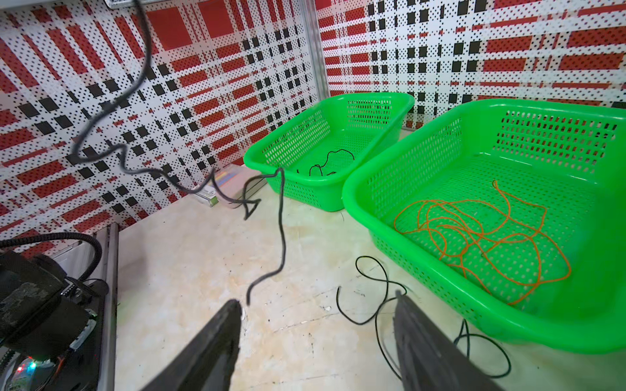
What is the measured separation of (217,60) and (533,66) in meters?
0.708

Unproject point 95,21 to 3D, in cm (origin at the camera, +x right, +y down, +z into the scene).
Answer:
(-44.2, -32.1, 43.9)

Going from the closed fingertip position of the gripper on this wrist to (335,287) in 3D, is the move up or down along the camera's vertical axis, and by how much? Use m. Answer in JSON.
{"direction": "down", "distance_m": 0.071}

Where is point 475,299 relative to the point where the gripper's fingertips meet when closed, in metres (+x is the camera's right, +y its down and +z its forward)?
(0.120, 0.025, 0.069)

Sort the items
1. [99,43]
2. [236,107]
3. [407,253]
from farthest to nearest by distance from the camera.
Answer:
[236,107], [99,43], [407,253]

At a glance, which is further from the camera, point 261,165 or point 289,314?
point 261,165

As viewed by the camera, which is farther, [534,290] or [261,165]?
[261,165]

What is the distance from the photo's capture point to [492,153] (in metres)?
0.424

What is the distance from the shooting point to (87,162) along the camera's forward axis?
0.497 m

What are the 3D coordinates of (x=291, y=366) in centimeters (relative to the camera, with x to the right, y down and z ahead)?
(-2.6, 17.9, 24.1)

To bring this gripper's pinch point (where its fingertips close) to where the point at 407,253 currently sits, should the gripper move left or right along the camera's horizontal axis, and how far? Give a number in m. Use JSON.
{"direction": "right", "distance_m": 0.087}

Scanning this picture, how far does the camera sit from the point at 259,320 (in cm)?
28.7

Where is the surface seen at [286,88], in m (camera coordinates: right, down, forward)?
(-0.098, -0.331, 0.747)

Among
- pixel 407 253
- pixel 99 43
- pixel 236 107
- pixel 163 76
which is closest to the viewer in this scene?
pixel 407 253

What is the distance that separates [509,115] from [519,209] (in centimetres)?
17.2

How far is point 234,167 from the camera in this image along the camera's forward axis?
0.615 metres

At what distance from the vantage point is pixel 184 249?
1.404ft

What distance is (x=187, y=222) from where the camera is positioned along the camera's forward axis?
493mm

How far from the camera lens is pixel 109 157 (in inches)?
20.39

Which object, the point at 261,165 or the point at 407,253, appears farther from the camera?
the point at 261,165

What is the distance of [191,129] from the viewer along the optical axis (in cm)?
60.7

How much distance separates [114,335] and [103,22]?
551 millimetres

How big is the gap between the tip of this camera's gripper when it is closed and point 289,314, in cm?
21.6

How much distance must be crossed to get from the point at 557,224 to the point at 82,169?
0.883 meters

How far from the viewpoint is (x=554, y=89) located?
0.401 m

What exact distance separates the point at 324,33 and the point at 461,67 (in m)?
0.432

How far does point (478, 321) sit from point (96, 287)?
57.2 cm
